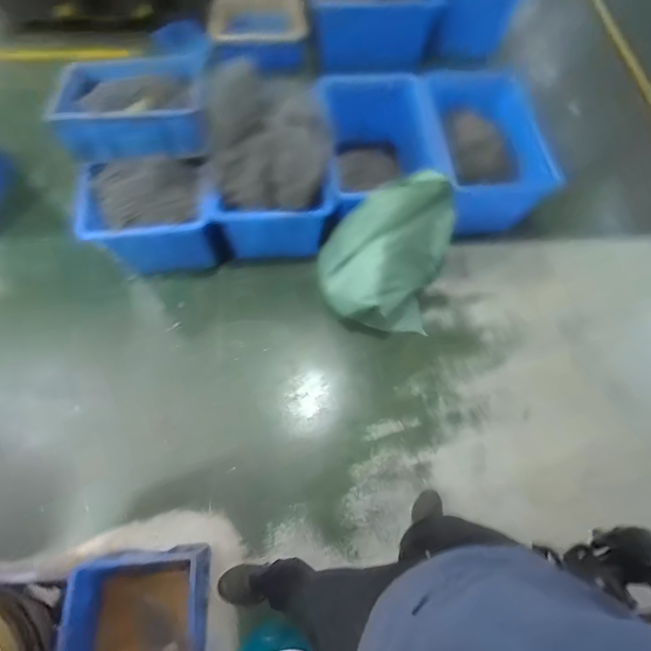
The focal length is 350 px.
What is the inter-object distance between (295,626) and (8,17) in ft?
9.840

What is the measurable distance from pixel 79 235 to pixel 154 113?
501 mm

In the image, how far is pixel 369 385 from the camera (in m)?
1.364

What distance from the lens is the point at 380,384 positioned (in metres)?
1.357

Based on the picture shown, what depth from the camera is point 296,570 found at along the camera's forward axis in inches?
39.72

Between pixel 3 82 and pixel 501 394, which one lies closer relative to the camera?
pixel 501 394

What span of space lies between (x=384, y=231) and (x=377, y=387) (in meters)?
0.586

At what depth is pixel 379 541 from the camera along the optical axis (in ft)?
3.877

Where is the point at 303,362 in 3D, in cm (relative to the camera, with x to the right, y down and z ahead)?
(-8.6, 14.8, 140.0)

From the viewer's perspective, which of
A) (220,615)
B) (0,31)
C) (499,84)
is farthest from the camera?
(0,31)

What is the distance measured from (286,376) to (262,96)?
3.143 ft

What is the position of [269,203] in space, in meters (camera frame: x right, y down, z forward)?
(-0.200, -0.440, 1.262)

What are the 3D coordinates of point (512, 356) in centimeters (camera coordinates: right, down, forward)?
(74.3, 12.5, 139.7)

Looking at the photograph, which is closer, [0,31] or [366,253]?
[366,253]

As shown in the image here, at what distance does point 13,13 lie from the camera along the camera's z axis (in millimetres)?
1803

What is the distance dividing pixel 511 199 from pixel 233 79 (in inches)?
47.14

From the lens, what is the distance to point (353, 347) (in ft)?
4.568

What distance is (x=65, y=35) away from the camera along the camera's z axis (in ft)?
6.316

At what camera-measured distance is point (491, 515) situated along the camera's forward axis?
1161mm

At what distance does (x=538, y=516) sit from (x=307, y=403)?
2.590 ft

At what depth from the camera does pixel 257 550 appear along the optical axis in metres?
1.171

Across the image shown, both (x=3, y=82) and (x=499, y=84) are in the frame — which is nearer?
(x=499, y=84)

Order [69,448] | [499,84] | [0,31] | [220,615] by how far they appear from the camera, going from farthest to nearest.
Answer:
[0,31] > [499,84] > [69,448] > [220,615]
